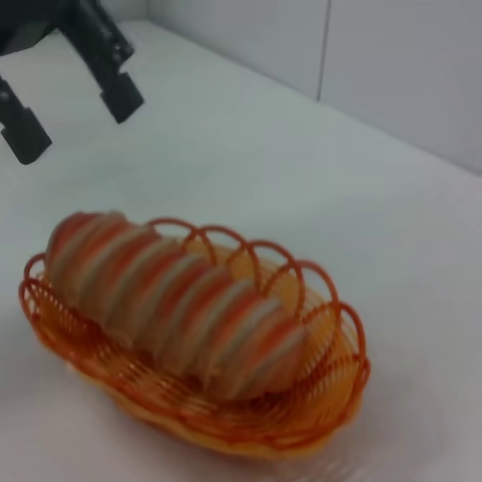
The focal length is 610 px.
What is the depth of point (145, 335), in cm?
31.1
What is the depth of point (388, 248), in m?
0.415
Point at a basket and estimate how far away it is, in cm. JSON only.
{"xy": [279, 432], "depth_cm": 26.0}
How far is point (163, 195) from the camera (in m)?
0.490
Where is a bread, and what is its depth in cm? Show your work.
Pixel: (171, 305)
Opposite edges: (49, 242), (296, 372)
Span in pixels = √((296 − 49)² + (372 − 242)²) = 279 px
Actual span ≈ 15.1 cm
Distance = focal length × actual span ÷ span in pixels = 610 × 15.1 ÷ 279 = 33.0 cm
